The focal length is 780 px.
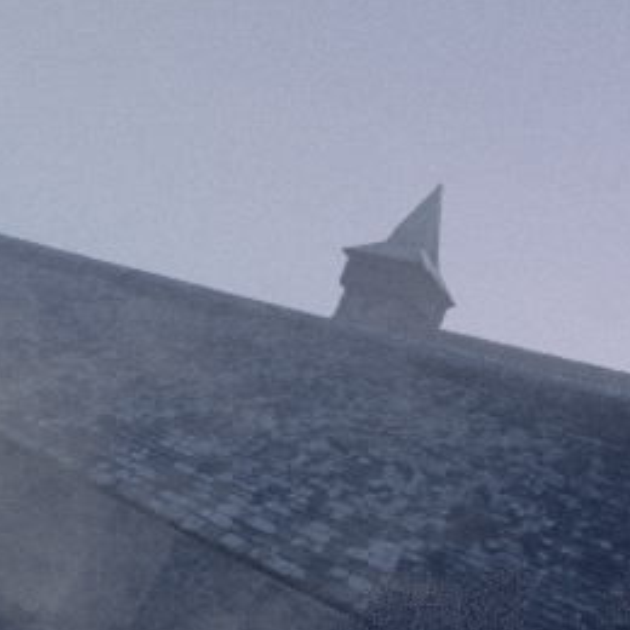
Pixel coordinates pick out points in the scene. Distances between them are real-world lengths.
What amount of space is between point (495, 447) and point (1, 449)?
11.1m

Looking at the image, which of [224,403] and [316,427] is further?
[224,403]

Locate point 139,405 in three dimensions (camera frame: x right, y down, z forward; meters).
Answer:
(-4.11, 2.31, 18.57)

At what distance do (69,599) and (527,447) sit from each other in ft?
32.1

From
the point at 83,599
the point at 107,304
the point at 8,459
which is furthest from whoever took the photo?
the point at 107,304

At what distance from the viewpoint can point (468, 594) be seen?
11.4m

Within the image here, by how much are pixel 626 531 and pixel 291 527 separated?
5988 millimetres

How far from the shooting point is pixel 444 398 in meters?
17.9

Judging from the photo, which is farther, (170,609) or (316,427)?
(316,427)

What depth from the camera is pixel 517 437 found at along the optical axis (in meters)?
16.0

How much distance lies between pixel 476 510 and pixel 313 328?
9.80 m

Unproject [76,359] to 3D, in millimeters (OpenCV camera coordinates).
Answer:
(-6312, 1407, 21327)

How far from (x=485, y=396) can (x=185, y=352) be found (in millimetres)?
8320

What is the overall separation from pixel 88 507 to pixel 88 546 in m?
0.82

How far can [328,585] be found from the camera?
40.1ft

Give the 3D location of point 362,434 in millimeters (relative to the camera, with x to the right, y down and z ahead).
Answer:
(1053, 2703, 16583)

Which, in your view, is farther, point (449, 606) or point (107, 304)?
point (107, 304)

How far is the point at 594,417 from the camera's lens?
1655 centimetres

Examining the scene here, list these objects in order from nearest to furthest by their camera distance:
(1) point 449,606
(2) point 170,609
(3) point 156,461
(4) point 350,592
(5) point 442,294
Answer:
1. (1) point 449,606
2. (4) point 350,592
3. (2) point 170,609
4. (3) point 156,461
5. (5) point 442,294

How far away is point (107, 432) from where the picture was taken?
17.5 metres

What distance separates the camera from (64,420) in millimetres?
18191

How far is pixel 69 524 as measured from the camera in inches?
624

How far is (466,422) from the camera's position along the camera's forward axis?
16718 mm
